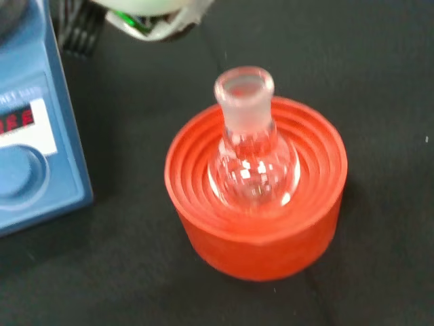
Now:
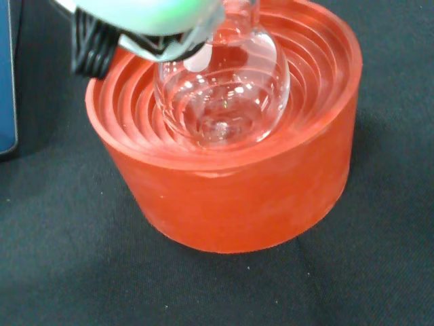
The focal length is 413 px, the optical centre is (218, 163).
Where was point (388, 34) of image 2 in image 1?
[362, 104]
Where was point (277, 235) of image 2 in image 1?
[293, 269]
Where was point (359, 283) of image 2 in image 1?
[346, 300]
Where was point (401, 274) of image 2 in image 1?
[371, 293]
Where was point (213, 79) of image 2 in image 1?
[251, 171]
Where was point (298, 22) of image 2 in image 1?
[302, 123]
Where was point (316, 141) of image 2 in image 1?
[321, 220]
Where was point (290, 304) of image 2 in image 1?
[303, 315]
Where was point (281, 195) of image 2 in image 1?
[298, 249]
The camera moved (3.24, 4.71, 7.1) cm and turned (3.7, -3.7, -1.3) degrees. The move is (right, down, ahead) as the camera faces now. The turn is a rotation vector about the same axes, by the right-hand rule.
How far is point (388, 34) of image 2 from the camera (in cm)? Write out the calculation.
In image 1: (362, 104)
Lens distortion: small
Without the rotation = (362, 104) rotated by (-3.7, 3.7, 1.3) degrees = (393, 134)
Shift in y = 134 - 34 = 100 px
Pixels from centre = 134 - 163 = -29 px
Depth = (focal length · move down - pixels from centre · move ahead) / shift = (413 · 4.71 - (-29) · 7.1) / 100 = (1945.23 - (-205.9)) / 100 = 2151.13 / 100 = 21.5 cm
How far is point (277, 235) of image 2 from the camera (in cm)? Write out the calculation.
In image 1: (293, 269)
Lens distortion: small
Without the rotation = (293, 269) rotated by (-3.7, 3.7, 1.3) degrees = (320, 302)
Shift in y = 302 - 235 = 67 px
Pixels from centre = 302 - 163 = 139 px
Depth = (focal length · move down - pixels from centre · move ahead) / shift = (413 · 4.71 - 139 · 7.1) / 67 = (1945.23 - 986.9) / 67 = 958.33 / 67 = 14.3 cm
